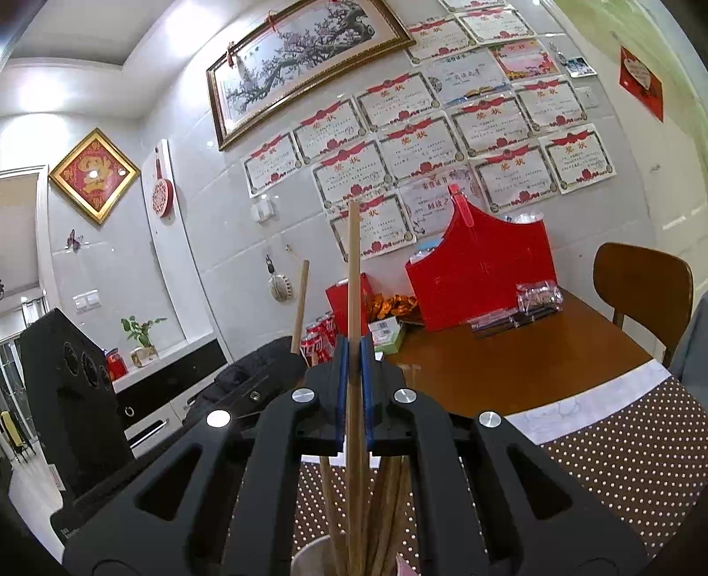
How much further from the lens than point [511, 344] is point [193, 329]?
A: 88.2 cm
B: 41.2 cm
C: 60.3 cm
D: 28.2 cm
A: 88.2 cm
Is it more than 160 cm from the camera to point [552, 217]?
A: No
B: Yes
A: No
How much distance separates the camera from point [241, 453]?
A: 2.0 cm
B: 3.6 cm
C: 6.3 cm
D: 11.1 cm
C: 6.3 cm
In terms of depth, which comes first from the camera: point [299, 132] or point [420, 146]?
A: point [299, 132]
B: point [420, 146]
B: point [420, 146]
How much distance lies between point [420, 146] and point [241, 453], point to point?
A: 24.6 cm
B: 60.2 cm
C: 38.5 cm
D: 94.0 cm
D: 94.0 cm
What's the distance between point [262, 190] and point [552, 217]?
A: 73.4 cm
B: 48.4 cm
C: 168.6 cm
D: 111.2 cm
D: 111.2 cm
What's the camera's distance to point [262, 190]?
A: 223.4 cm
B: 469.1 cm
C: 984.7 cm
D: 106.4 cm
D: 106.4 cm
